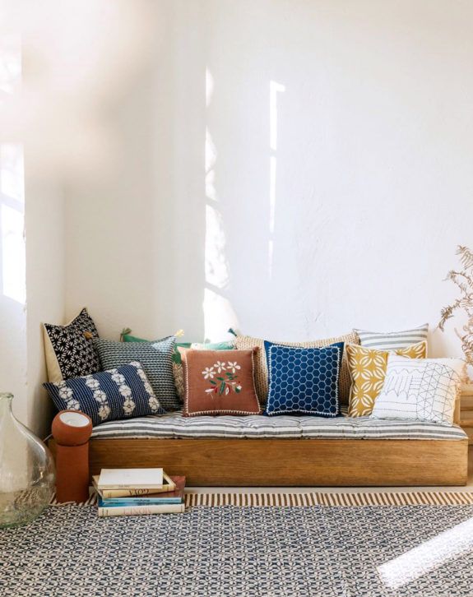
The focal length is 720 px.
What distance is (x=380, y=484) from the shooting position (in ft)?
13.1

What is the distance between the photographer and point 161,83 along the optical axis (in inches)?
189

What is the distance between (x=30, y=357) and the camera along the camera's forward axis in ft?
13.2

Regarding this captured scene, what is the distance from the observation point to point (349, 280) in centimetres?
489

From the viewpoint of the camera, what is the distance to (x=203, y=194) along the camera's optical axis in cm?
485

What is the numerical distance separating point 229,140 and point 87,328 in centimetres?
157

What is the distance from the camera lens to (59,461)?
3707 millimetres

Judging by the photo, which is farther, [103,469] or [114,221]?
[114,221]

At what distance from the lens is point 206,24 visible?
4.77 m

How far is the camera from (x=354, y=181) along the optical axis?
4.86m

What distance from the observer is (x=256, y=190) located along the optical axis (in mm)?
4855

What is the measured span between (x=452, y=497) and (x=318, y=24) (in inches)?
122

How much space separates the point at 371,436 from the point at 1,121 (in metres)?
2.65

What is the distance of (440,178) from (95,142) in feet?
7.66

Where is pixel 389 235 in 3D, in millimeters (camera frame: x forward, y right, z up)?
(4879, 1041, 428)

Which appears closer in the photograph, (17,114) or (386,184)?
(17,114)

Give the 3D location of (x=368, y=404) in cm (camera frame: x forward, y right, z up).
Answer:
(436, 80, -64)

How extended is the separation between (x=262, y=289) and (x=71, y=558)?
2356 millimetres

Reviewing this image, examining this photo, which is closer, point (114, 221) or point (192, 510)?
point (192, 510)

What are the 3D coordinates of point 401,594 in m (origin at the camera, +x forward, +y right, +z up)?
(2.79, 0.64, -1.15)

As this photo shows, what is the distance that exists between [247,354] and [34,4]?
2.52 m
